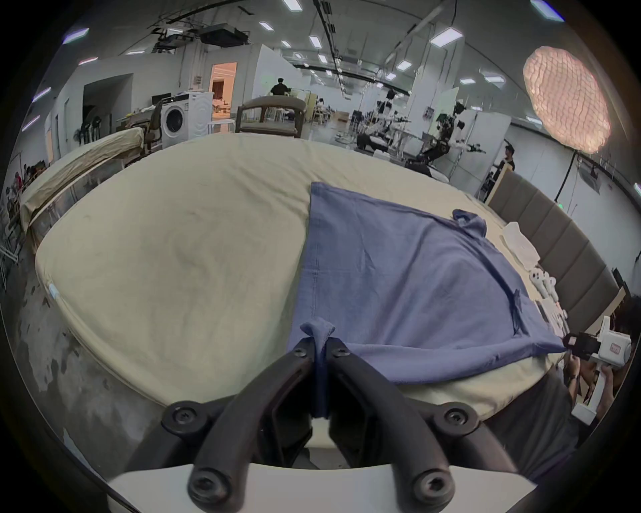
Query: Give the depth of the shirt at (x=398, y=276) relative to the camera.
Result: 269 millimeters.
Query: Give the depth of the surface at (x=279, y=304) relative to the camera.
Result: 203 millimeters.
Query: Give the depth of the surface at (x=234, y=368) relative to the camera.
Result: 144 millimeters.
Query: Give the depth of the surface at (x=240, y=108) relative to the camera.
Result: 1209 millimeters.
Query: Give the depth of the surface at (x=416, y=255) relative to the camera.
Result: 321 millimeters.
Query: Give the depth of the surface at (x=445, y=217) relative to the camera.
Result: 529 millimeters.
